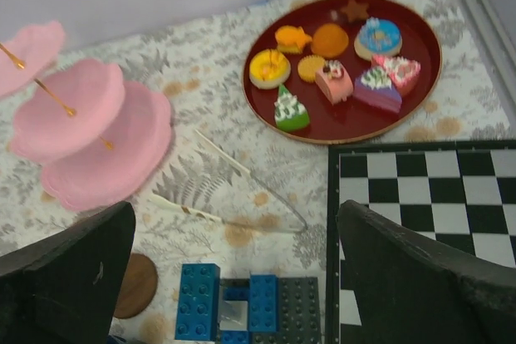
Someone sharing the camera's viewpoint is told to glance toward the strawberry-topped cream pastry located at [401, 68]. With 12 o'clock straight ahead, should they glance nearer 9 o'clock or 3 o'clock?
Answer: 3 o'clock
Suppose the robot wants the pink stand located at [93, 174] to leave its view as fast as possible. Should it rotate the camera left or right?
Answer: right
